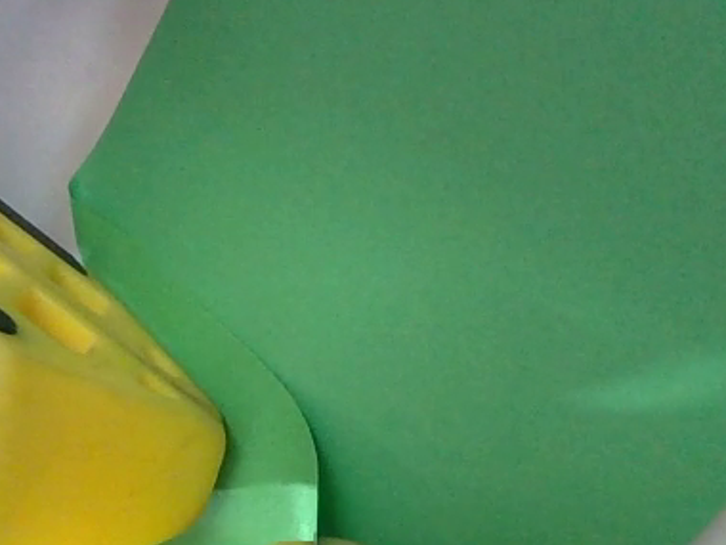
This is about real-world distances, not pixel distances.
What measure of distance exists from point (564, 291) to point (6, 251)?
70 millimetres

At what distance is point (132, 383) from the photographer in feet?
0.281

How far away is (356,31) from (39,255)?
5.5 centimetres

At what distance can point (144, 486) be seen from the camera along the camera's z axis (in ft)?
0.287

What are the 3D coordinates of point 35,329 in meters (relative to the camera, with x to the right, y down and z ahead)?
(-0.035, 0.006, 0.078)

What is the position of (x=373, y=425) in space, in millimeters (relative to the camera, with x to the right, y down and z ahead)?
(1, 19, 93)

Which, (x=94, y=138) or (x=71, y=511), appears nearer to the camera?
(x=71, y=511)

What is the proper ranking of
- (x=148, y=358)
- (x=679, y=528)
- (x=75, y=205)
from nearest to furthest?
(x=679, y=528), (x=148, y=358), (x=75, y=205)

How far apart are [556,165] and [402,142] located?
0.063 feet

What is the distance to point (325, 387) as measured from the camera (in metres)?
0.096

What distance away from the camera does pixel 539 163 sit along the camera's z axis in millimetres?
86

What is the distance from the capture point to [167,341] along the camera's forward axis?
10.8 centimetres

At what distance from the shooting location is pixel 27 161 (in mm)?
127

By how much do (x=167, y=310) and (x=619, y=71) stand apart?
67 mm

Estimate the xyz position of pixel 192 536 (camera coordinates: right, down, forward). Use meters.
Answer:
(-0.024, 0.037, 0.103)

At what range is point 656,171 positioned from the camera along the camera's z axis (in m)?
0.080

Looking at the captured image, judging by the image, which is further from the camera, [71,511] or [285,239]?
[285,239]

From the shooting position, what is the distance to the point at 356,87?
9.8 cm

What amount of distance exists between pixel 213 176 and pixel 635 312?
6.0 centimetres

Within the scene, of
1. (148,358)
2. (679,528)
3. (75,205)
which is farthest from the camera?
(75,205)

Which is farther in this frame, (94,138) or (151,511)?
(94,138)

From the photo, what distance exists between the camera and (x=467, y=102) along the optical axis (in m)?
0.091

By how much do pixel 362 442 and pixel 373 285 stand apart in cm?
2.0
